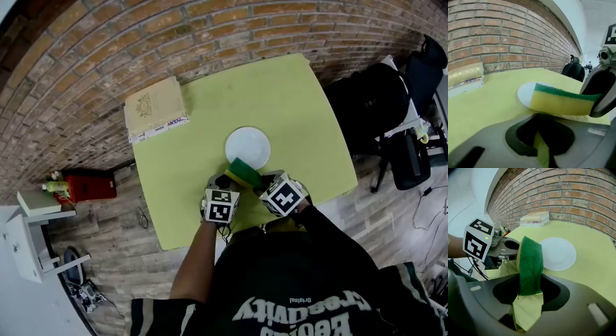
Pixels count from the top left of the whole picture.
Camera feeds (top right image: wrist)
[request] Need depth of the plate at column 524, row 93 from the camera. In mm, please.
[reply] Approximately 180 mm.
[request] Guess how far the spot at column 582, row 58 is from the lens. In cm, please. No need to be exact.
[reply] I'd estimate 185 cm.
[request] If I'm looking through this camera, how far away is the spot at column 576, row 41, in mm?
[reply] I'd say 899 mm.
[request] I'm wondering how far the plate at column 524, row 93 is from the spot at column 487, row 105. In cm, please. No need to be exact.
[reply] 11 cm
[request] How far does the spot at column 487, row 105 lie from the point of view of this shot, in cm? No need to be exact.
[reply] About 13 cm from the camera.
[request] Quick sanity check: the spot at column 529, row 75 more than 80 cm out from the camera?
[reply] No
